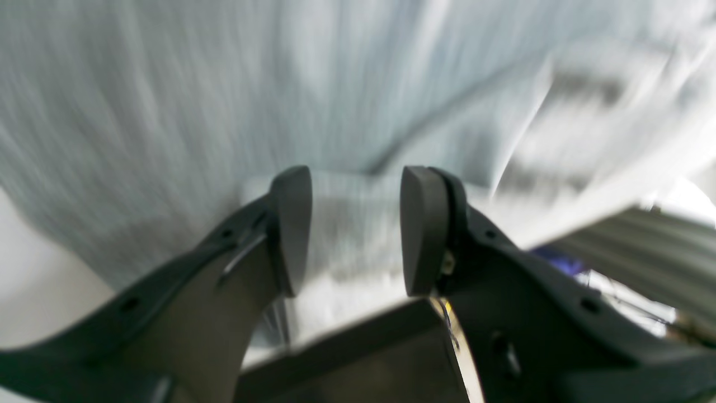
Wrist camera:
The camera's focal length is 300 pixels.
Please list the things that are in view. Black gripper fingers, grey fabric, white surface, dark objects
Find the depth of the spot at (377, 371). [inches] Number only. 22.1
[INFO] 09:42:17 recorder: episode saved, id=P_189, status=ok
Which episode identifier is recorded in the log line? The recorded episode identifier is P_189.
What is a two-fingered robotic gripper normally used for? It is normally used for grasping and moving objects.
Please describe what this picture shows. A blurred close view shows two black gripper fingers over grey fabric lying on a white surface, with dark objects at the lower right.
Looking at this photo, what's the depth of the spot at (253, 65) in inches? Number only. 6.1
